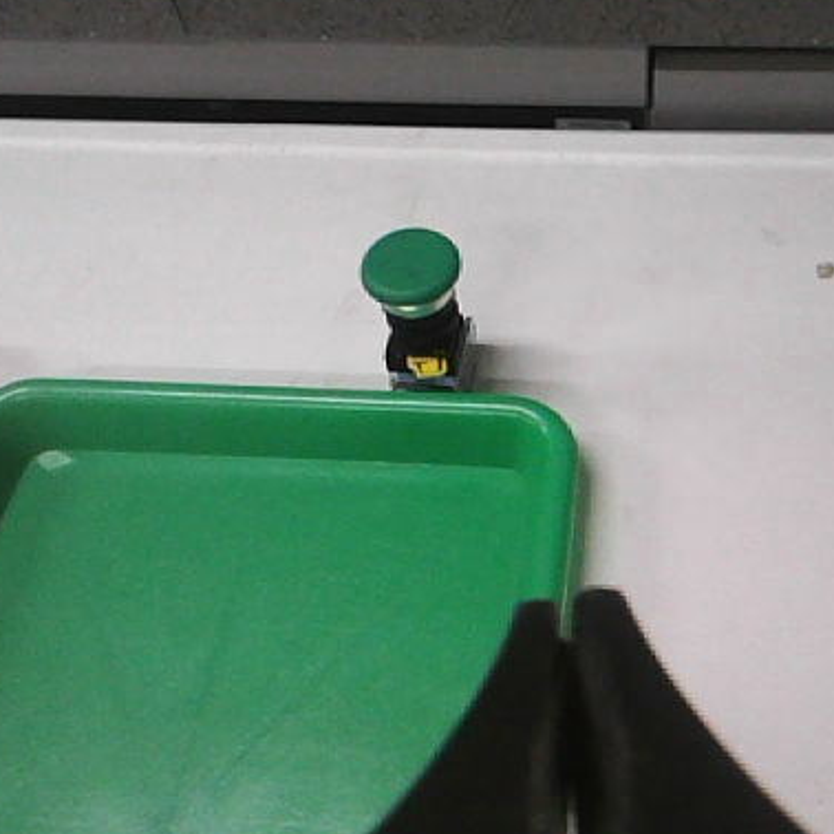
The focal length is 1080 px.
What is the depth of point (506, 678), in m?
0.094
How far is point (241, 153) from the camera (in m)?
0.567
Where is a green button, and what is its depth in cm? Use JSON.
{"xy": [413, 263], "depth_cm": 40.8}
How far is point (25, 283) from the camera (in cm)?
52.1
